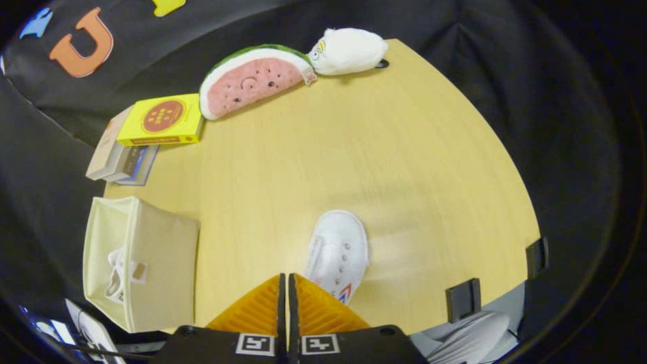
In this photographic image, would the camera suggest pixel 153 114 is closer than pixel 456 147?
No

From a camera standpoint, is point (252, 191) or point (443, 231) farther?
point (252, 191)

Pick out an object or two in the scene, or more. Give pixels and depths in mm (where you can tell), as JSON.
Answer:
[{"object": "carton", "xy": [162, 120], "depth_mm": 464}, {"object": "watermelon plush", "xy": [253, 80], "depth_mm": 440}, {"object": "shoe", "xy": [335, 255]}, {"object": "open storage box", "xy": [140, 265], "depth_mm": 214}, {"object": "counter", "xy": [396, 156], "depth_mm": 390}]

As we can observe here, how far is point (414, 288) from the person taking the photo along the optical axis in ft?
0.93

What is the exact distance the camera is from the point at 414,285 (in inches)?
11.21

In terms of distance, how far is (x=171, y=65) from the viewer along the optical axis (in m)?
0.54

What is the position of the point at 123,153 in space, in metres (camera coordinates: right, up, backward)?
(-0.570, 0.097, -0.431)

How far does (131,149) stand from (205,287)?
19.74 inches

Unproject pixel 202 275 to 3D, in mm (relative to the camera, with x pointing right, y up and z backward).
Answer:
(-224, -209, -335)

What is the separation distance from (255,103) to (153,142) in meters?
0.31

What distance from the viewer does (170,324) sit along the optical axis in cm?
22.1

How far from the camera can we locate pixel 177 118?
0.48m

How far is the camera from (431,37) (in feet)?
2.18

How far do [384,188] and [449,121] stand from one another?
23.7 centimetres

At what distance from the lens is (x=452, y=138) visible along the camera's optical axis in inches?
15.11

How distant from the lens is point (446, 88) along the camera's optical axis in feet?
1.47

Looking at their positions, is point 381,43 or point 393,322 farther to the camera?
point 381,43

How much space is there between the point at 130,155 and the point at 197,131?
242mm
